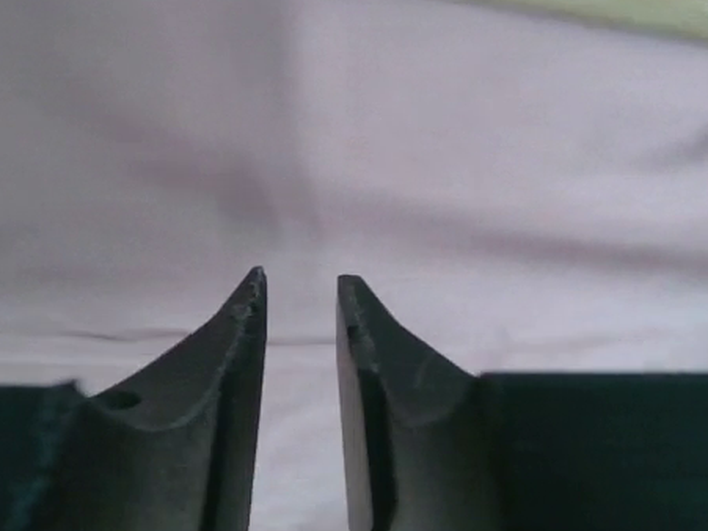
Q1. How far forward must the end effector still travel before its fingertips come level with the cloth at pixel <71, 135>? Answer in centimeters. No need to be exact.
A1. 4

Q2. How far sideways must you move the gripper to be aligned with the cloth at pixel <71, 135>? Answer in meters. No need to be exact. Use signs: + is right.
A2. -0.06

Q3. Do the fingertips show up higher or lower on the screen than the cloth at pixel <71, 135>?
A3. lower

